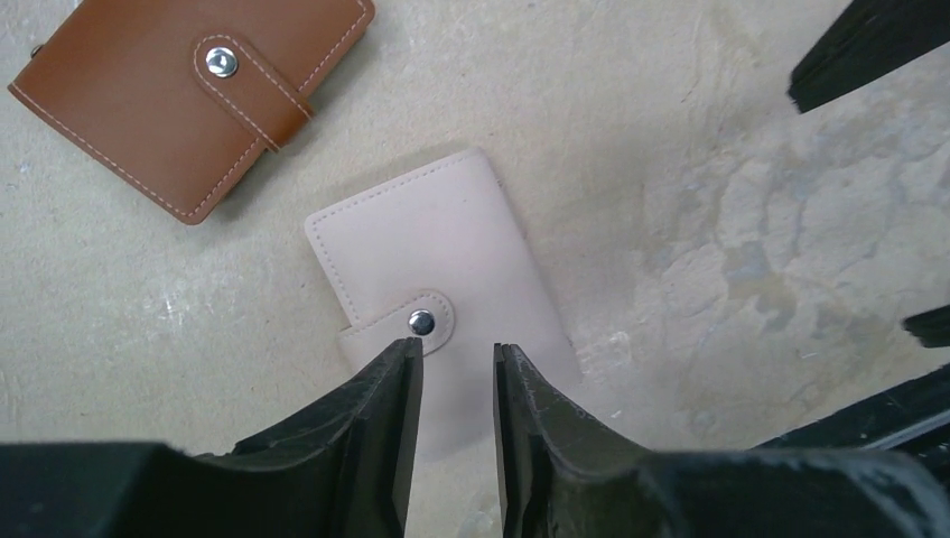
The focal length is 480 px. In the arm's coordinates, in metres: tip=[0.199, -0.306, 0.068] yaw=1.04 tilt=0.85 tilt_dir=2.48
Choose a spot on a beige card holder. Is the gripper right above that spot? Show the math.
Beige card holder: at (420, 249)
Where the gripper would land: (443, 333)
Error right in the picture: about -0.009 m
Error up in the picture: about 0.034 m
Picture right, in the arm's axes = (cos(yaw), sin(yaw)) = (cos(1.04), sin(1.04)) = (0.506, 0.862)
Picture up, in the arm's axes = (-sin(yaw), cos(yaw)) = (-0.862, 0.506)
Move = error right * picture right + error up * picture up = -0.009 * (0.506, 0.862) + 0.034 * (-0.862, 0.506) = (-0.034, 0.009) m
Goal = tip + move = (0.199, -0.306) + (-0.034, 0.009) = (0.165, -0.297) m
Length of the move = sqrt((-0.034)^2 + 0.009^2) = 0.035 m
Lined up (within 0.02 m)? 0.035 >= 0.02, so no
